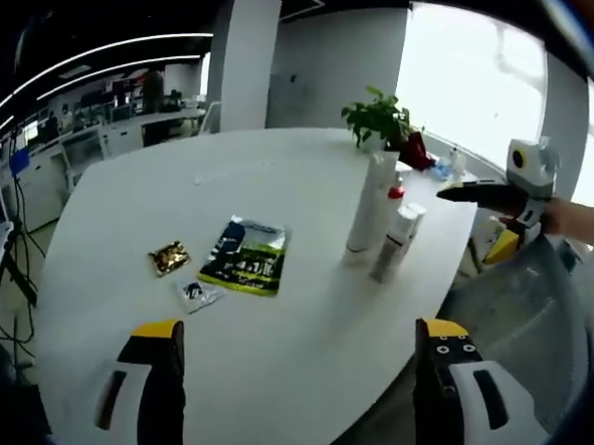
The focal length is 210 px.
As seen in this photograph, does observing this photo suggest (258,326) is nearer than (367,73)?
Yes

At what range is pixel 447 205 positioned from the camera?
621mm

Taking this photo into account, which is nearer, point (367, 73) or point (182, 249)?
point (182, 249)

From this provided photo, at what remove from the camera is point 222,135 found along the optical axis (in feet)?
3.269

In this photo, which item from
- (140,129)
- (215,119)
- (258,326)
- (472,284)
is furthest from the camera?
(215,119)

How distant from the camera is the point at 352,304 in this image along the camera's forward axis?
0.892 ft

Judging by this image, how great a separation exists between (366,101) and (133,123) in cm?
286.9

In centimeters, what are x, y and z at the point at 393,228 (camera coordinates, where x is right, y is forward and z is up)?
(12.9, 26.5, -0.8)

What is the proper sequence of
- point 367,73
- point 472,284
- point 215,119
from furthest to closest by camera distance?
point 215,119 > point 367,73 > point 472,284

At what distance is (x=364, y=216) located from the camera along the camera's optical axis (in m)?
0.282

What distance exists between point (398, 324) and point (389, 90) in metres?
2.667

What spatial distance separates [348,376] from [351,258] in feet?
0.599

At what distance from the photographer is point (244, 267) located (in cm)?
30.6

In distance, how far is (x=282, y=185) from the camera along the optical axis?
1.814 ft

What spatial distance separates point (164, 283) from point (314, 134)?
1.187m

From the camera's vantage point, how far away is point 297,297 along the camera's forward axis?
0.900 ft

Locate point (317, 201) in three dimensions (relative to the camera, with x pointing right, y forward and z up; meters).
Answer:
(0.048, 0.503, 0.050)

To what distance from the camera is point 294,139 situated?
3.389 ft

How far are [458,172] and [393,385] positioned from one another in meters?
1.347

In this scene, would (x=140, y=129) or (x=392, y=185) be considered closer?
(x=392, y=185)

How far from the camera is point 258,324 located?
23.4 cm

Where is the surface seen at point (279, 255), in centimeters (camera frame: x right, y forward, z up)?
(-2.7, 33.6, -5.3)

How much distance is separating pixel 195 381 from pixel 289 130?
52.39 inches
